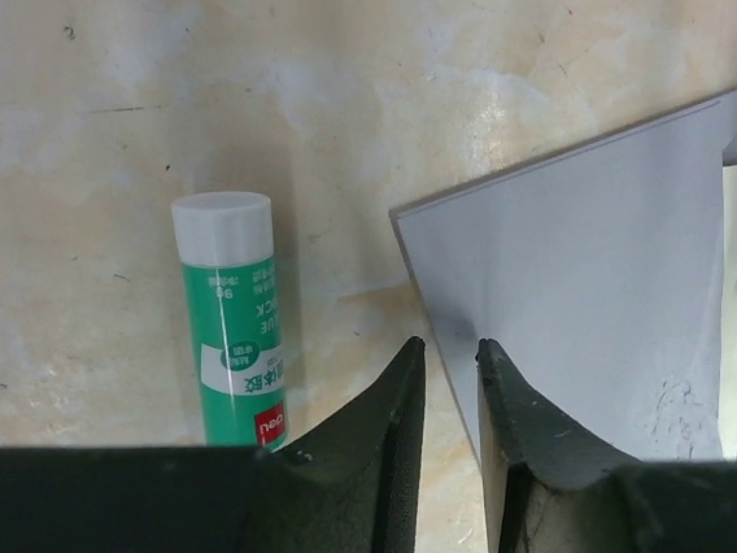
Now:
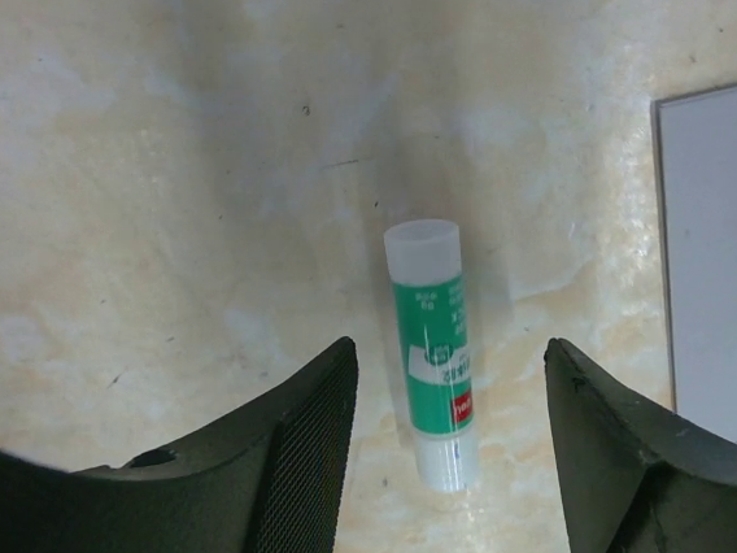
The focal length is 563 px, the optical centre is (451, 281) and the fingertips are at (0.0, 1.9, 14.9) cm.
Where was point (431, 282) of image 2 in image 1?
[230, 264]
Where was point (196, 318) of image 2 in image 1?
out of view
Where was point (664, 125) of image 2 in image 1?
[513, 107]
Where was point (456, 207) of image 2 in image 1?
[270, 179]
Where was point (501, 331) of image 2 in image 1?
[326, 334]
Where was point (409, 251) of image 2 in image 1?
[201, 222]
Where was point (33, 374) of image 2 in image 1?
out of view
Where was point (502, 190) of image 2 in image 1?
[328, 163]
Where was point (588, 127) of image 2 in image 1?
[430, 100]
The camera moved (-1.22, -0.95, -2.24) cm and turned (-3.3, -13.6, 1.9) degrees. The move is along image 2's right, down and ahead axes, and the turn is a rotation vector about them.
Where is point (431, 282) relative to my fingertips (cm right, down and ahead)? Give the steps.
Same point in image 1: (230, 264)
Lens distortion: small
Corrected for the turn = (230, 264) rotated by (3.3, 13.6, -1.9) degrees = (372, 238)
Disparity in x = 372 - 431 = -59 px
Pixels from centre = 372 - 451 = -79 px
Depth = (focal length * move right - pixels from centre * move ahead) / disparity = (563 * (-1.22) - (-79) * (-2.24)) / (-59) = (-686.86 - 176.96) / (-59) = -863.82 / (-59) = 14.6 cm
Right of the camera = (x - centre x) * depth / focal length = (431 - 451) * 14.6 / 563 = -0.5 cm
Down from the camera = (y - centre y) * depth / focal length = (282 - 281) * 14.6 / 563 = 0.0 cm
Offset = (right, down, depth) - fingertips = (-0.5, 0.0, 14.6) - (0.0, 1.9, 14.9) = (-0.5, -1.9, -0.3) cm
Between the fingers? maybe
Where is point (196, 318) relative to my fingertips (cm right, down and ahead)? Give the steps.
Same point in image 1: out of view, so can't triangulate
Depth: about 16.3 cm
Right of the camera = (x - centre x) * depth / focal length = (196 - 451) * 16.3 / 563 = -7.4 cm
Down from the camera = (y - centre y) * depth / focal length = (318 - 281) * 16.3 / 563 = 1.1 cm
Offset = (right, down, depth) - fingertips = (-7.4, 1.1, 16.3) - (0.0, 1.9, 14.9) = (-7.4, -0.8, 1.4) cm
Between the fingers? no
